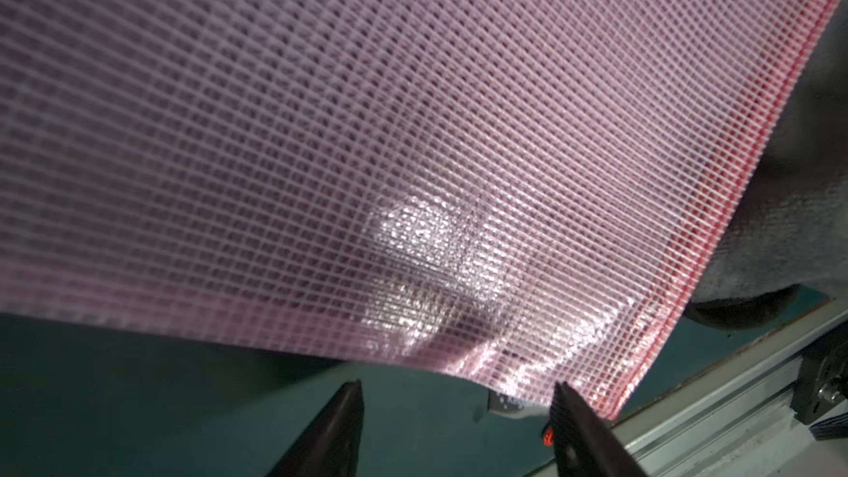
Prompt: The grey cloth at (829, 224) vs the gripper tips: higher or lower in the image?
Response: Higher

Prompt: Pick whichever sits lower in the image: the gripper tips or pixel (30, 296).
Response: The gripper tips

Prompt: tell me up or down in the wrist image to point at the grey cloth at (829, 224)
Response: Up

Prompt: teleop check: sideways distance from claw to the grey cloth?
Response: 12.6 centimeters to the right

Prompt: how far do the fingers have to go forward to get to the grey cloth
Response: ~3.6 centimeters

